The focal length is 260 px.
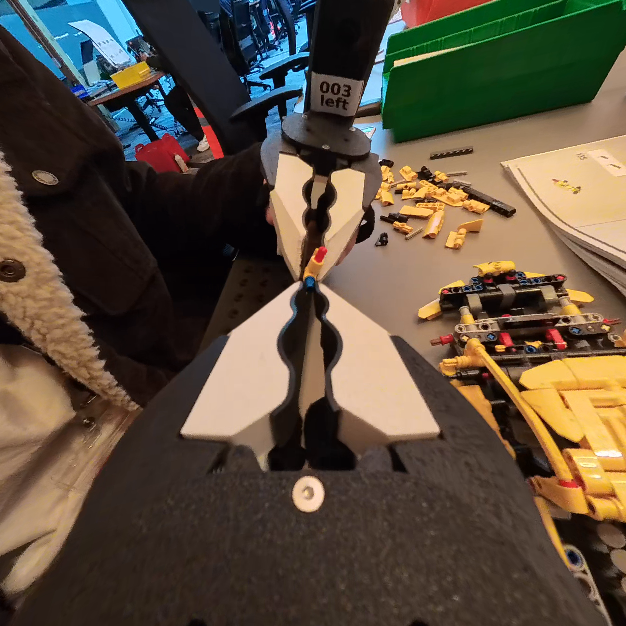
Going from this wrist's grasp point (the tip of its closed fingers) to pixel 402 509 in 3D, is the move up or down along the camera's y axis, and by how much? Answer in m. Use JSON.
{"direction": "down", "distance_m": 0.051}

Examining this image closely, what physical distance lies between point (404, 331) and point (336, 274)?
10.3 cm

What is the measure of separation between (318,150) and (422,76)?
300 millimetres

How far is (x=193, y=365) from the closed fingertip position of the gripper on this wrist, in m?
0.084

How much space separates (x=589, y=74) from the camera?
1.114ft

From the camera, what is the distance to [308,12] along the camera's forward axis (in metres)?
2.130

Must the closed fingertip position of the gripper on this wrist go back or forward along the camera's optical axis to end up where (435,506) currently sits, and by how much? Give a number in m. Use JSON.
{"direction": "back", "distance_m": 0.105}

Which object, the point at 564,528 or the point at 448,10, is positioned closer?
the point at 564,528

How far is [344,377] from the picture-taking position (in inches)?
3.11

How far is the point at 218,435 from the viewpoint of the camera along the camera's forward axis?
0.209 feet

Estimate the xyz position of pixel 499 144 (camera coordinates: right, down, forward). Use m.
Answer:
(0.257, -0.233, 0.362)

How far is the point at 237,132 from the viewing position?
3.109 feet

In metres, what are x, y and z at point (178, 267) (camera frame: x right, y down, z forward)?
(-0.184, -0.063, 0.359)

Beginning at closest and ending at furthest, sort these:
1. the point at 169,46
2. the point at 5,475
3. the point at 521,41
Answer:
the point at 5,475, the point at 521,41, the point at 169,46

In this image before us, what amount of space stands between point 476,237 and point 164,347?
351 mm

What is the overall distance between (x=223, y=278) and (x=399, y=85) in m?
0.369

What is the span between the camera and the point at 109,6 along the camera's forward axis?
401.8 cm

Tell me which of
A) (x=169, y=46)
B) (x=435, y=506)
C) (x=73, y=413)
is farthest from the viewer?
(x=169, y=46)

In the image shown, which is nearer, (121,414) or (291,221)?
(291,221)

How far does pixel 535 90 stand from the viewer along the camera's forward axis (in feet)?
1.182

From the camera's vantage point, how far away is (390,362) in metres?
0.084

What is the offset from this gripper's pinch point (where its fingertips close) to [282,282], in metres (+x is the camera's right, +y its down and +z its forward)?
(-0.032, -0.018, 0.127)

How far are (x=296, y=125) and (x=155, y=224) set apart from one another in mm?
224

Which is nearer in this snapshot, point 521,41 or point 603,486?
point 603,486

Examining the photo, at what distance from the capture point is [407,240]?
0.979ft

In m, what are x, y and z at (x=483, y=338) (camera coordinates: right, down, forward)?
(0.118, 0.018, 0.183)

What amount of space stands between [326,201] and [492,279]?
146 mm
